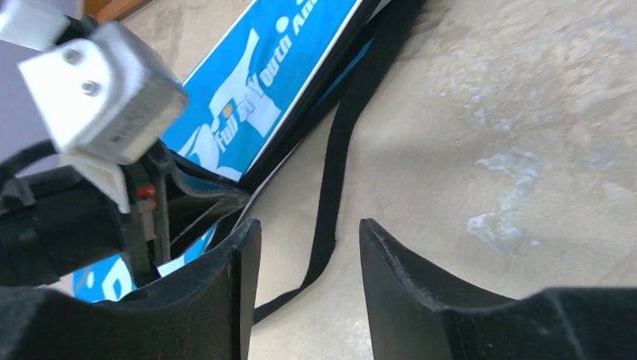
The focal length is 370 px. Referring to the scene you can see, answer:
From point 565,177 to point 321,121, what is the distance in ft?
0.551

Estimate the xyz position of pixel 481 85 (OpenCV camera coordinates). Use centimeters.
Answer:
(9.7, -5.6, 21.9)

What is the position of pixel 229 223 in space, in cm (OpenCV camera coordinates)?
(-7.2, 3.5, 29.6)

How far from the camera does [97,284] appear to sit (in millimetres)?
414

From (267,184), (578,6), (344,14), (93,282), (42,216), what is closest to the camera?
(42,216)

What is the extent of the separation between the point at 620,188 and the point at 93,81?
232 millimetres

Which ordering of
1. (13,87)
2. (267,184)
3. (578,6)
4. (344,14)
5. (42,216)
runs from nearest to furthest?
(42,216) < (578,6) < (344,14) < (267,184) < (13,87)

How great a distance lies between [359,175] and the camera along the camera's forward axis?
26.5 centimetres

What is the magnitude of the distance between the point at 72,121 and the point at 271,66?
0.578 ft

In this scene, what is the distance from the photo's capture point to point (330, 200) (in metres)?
0.278

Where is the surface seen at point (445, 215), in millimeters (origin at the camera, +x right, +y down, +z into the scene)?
(78, 22, 224)

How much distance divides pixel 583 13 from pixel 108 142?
0.234 m

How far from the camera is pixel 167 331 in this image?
54mm

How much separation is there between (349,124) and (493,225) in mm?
120

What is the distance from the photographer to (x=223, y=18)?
38.7 cm

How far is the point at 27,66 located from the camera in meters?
0.137

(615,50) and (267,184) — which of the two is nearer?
(615,50)

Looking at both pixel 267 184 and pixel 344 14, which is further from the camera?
pixel 267 184

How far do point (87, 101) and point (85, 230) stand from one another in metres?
0.082

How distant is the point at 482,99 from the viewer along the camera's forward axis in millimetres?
218

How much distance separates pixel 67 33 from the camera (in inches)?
5.47

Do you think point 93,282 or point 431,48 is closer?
point 431,48

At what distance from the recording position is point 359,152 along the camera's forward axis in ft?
0.876
